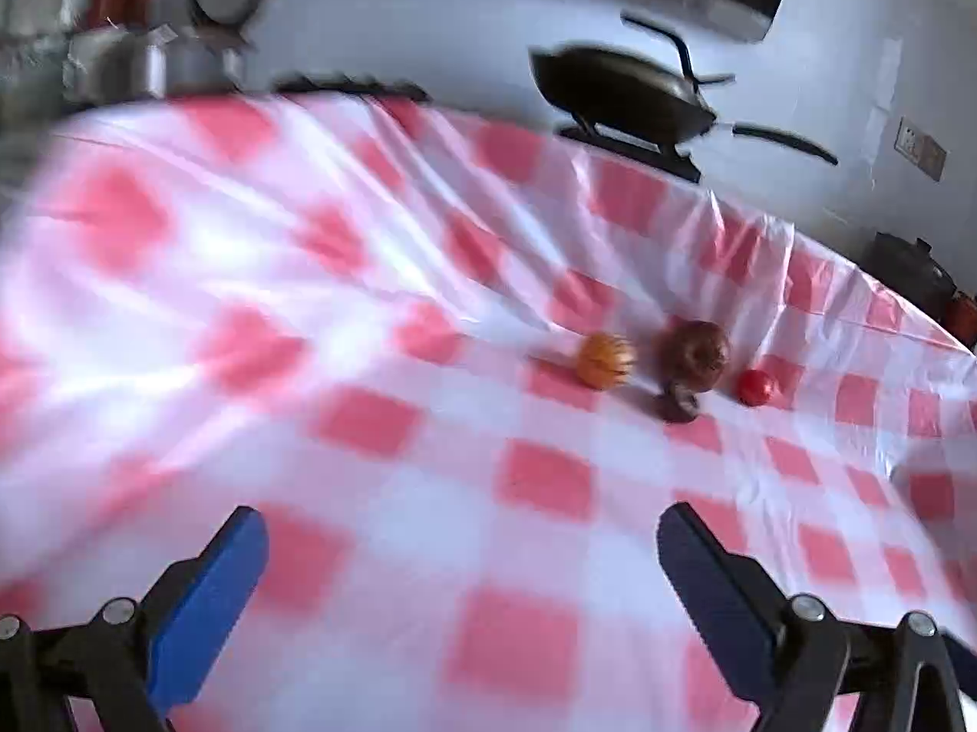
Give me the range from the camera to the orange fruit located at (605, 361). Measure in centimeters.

35.0 cm, roughly.

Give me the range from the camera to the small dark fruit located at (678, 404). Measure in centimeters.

34.0 cm, roughly.

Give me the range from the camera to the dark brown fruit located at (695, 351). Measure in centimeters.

37.1 cm, roughly.

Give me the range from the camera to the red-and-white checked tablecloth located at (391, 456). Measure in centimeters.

26.5 cm, roughly.

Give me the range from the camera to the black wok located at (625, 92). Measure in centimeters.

52.1 cm, roughly.

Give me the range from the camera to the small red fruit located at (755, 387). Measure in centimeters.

39.6 cm, roughly.

